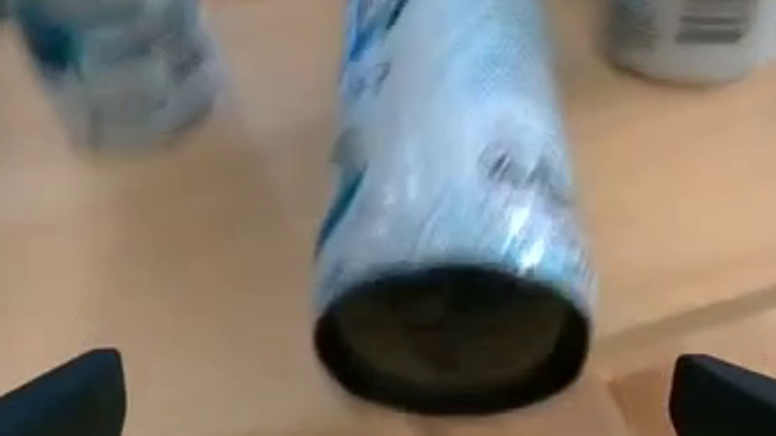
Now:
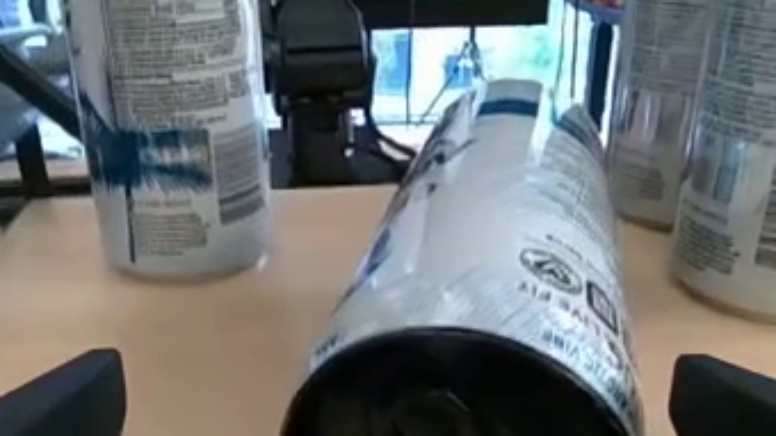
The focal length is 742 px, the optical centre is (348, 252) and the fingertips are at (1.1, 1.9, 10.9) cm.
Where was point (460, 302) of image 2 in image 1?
[439, 232]
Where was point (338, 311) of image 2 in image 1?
[337, 232]
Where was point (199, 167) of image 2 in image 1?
[142, 38]
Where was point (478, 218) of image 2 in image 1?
[434, 121]
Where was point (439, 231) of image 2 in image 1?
[404, 147]
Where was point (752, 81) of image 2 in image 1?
out of view
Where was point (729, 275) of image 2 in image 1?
[654, 51]
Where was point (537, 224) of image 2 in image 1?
[487, 109]
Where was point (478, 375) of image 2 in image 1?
[463, 285]
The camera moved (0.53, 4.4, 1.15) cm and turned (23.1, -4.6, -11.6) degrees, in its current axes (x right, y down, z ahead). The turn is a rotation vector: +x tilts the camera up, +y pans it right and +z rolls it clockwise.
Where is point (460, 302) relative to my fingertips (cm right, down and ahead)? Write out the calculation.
Match in image 1: (439, 232)
Lens distortion: small
Without the rotation = (439, 232) rotated by (-23.1, 4.6, 11.6) degrees = (480, 573)
Parallax in y = 573 - 302 = 271 px
Pixels from centre = 573 - 252 = 321 px
Depth = (focal length * move down - pixels from centre * move ahead) / parallax = (742 * 4.4 - 321 * 1.15) / 271 = (3264.8 - 369.15) / 271 = 2895.65 / 271 = 10.7 cm
Right of the camera = (x - centre x) * depth / focal length = (460 - 348) * 10.7 / 742 = 1.6 cm
Down from the camera = (y - centre y) * depth / focal length = (302 - 252) * 10.7 / 742 = 0.7 cm
Offset = (right, down, depth) - fingertips = (1.6, 0.7, 10.7) - (1.1, 1.9, 10.9) = (0.5, -1.2, -0.2) cm
Is that point where the fingertips would close? maybe
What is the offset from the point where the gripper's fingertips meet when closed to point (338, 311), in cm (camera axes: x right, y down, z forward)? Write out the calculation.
Match in image 1: (337, 232)
Lens distortion: small
Without the rotation = (337, 232) rotated by (-23.1, 4.6, 11.6) degrees = (371, 548)
Parallax in y = 548 - 311 = 237 px
Pixels from centre = 548 - 252 = 296 px
Depth = (focal length * move down - pixels from centre * move ahead) / parallax = (742 * 4.4 - 296 * 1.15) / 237 = (3264.8 - 340.4) / 237 = 2924.4 / 237 = 12.3 cm
Right of the camera = (x - centre x) * depth / focal length = (338 - 348) * 12.3 / 742 = -0.2 cm
Down from the camera = (y - centre y) * depth / focal length = (311 - 252) * 12.3 / 742 = 1.0 cm
Offset = (right, down, depth) - fingertips = (-0.2, 1.0, 12.3) - (1.1, 1.9, 10.9) = (-1.3, -0.9, 1.4) cm
Is that point where the fingertips would close? no
